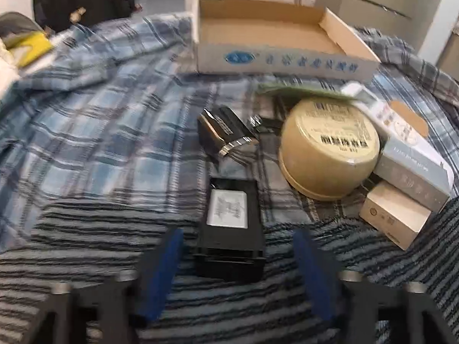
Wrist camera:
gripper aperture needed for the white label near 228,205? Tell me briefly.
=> The true width of the white label near 228,205 is 2.0 centimeters.
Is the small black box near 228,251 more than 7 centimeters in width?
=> no
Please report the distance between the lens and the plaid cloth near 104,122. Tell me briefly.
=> In camera coordinates, the plaid cloth near 104,122 has a depth of 19.7 centimeters.
